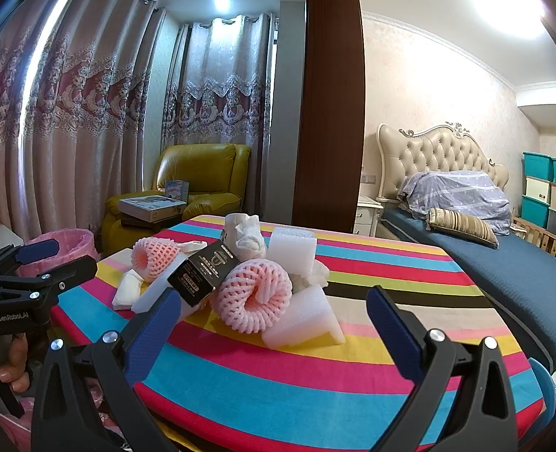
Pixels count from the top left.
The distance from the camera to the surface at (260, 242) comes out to twenty-eight centimetres.
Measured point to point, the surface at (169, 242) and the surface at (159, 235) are twenty-two centimetres apart.
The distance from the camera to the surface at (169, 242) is thirty-six centimetres.
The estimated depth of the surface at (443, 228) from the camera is one hundred eleven centimetres.
